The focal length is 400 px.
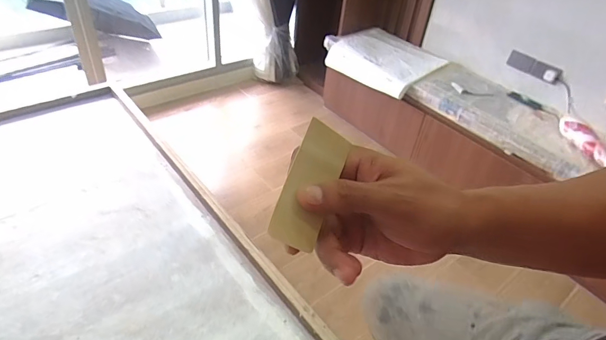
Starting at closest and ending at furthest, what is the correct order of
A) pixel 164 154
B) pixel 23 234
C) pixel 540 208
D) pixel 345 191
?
pixel 345 191, pixel 540 208, pixel 23 234, pixel 164 154

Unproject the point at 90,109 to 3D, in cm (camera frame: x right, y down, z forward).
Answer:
(-102.3, -29.3, 190.3)

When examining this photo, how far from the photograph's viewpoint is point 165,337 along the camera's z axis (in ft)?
3.427

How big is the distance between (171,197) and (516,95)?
5.452ft

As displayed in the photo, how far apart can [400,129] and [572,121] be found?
75.6cm

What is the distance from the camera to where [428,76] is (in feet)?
6.709

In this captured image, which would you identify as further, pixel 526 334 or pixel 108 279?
pixel 108 279

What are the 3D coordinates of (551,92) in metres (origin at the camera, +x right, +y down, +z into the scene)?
(1.160, -0.365, 1.864)

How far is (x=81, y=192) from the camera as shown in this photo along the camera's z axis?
4.874ft

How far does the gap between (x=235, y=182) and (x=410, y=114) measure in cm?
98.9

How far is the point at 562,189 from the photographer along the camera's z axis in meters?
0.319

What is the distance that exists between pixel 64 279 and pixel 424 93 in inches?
65.81

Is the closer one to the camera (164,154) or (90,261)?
(90,261)

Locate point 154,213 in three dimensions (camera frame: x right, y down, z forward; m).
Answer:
(-0.522, 0.152, 1.392)

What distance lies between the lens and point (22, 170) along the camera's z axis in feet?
5.112

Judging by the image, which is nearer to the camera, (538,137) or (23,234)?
(23,234)

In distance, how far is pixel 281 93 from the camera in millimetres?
2785

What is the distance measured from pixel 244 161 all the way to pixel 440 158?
1.039 m

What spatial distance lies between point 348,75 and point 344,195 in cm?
210.3

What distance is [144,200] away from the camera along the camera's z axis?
1445mm

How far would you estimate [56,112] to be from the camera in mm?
1841

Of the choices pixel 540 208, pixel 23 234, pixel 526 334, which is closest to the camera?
pixel 540 208

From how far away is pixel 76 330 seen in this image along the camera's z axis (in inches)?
41.06
